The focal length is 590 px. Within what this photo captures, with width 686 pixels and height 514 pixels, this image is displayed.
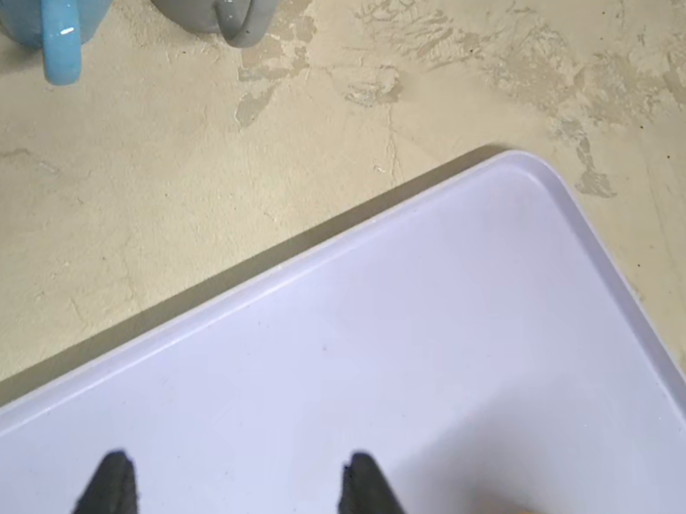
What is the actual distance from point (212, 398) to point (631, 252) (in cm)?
29.6

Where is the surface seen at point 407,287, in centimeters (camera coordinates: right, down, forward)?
(3.2, 1.3, 34.7)

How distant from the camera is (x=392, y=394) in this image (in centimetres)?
32.7

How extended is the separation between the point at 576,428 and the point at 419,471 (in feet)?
0.337

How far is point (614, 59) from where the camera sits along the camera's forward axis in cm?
48.2

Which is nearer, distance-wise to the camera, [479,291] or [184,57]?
[184,57]

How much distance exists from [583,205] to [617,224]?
2.8 centimetres

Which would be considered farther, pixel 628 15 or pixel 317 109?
pixel 628 15

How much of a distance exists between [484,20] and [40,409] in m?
0.372

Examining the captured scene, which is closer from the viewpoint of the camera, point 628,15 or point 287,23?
point 287,23

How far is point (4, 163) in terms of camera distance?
271 millimetres

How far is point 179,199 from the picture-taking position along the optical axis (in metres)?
0.305

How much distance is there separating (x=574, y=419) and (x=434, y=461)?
0.306 feet

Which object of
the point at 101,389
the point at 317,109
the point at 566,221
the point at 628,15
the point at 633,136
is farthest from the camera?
the point at 628,15

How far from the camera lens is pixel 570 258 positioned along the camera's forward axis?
1.319ft

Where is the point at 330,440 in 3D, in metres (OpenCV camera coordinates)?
(-0.009, 0.080, 0.307)

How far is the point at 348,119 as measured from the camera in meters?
0.362

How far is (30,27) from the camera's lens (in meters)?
0.258

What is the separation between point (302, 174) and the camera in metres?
0.340

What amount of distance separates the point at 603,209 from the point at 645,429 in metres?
0.128

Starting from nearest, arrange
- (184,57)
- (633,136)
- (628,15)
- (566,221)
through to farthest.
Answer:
1. (184,57)
2. (566,221)
3. (633,136)
4. (628,15)

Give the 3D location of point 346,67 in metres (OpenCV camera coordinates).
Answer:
(0.001, -0.115, 0.372)

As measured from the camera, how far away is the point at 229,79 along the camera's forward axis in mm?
334
